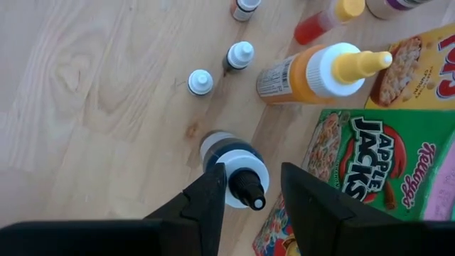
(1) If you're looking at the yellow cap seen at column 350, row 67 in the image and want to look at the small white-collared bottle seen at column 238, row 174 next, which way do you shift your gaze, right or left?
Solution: left
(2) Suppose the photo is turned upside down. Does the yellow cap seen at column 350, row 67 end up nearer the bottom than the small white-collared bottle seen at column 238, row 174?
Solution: yes
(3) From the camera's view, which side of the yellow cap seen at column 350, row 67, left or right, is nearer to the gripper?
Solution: left
